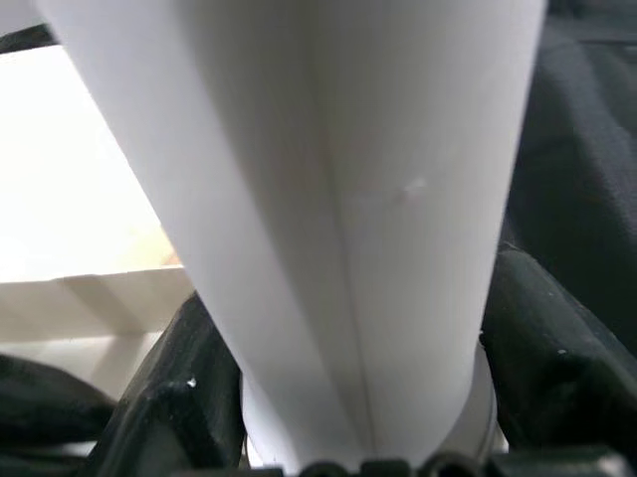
Along the camera's viewing axis, the surface at (227, 440) is 6 centimetres out.
The camera is separated from the surface at (255, 245) by 5 centimetres.
The distance from the camera to the surface at (320, 388) is 6 centimetres.
From the viewpoint of this photo, the surface at (256, 447) is 7 centimetres away.
From the lens, the surface at (224, 418) is about 6 centimetres away.
